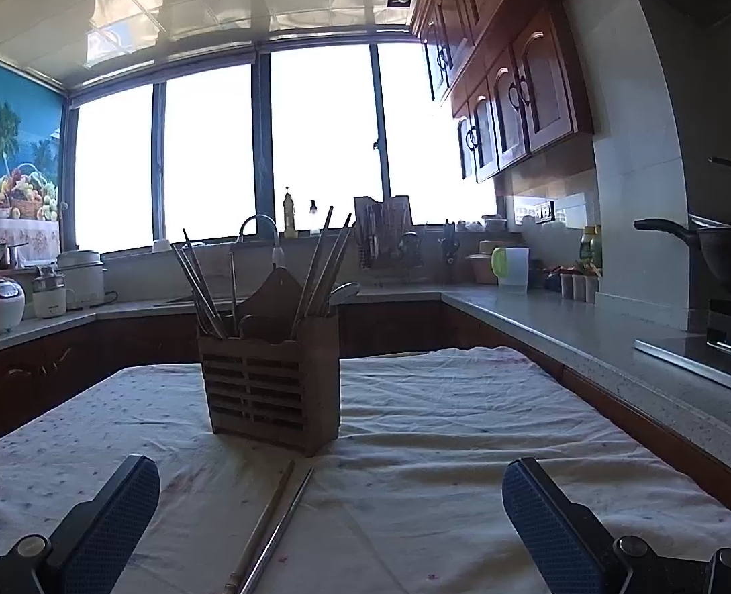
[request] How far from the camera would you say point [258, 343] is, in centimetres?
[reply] 39.9
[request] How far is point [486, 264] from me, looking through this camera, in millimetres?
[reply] 1803
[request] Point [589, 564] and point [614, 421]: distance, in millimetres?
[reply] 457
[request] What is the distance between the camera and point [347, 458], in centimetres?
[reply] 37.8
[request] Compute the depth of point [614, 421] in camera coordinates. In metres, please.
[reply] 0.423
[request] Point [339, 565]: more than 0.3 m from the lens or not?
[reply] Nope.
